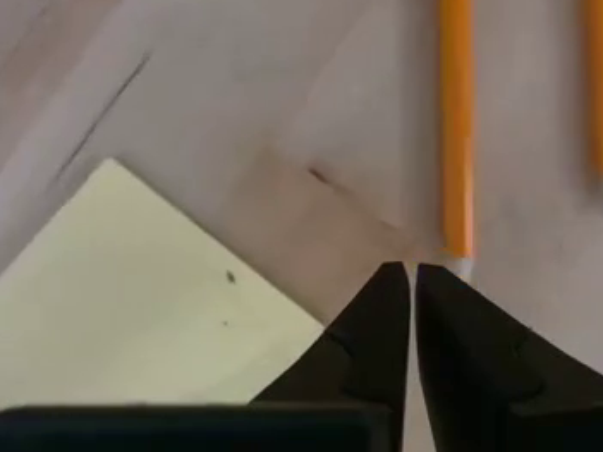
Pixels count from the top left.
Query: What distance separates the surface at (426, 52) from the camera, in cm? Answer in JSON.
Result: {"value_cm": 13.1}
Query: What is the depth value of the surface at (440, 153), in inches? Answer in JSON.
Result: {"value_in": 5.2}
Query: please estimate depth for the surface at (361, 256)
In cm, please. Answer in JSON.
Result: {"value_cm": 13.4}
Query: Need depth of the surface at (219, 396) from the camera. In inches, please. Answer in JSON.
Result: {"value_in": 5.3}
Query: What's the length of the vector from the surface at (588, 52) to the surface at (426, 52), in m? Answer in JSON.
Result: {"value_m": 0.042}
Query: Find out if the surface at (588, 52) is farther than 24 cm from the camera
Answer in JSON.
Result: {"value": false}
